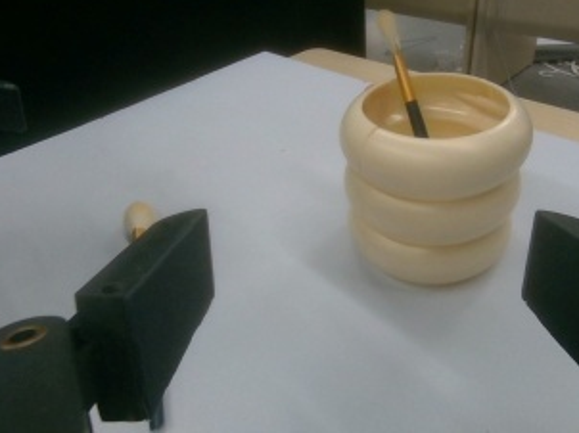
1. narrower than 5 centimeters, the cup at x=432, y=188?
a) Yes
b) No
b
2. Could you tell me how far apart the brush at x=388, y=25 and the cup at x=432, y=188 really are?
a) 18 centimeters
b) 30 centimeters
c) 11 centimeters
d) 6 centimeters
c
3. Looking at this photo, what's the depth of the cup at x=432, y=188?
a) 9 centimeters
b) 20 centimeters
b
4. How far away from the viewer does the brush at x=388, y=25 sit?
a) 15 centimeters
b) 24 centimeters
b
